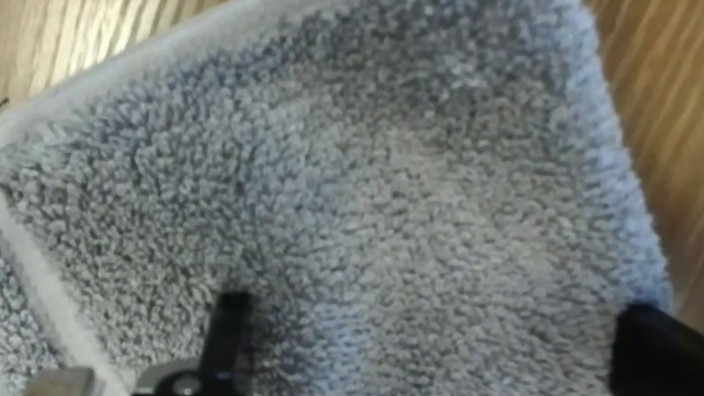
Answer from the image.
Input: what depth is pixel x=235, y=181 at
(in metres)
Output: 0.15 m
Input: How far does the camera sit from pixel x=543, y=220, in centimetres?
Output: 15 cm
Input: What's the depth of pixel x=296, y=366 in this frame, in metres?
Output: 0.17 m
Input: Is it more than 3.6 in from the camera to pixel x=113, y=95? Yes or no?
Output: yes
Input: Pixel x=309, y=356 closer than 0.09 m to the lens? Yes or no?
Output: no
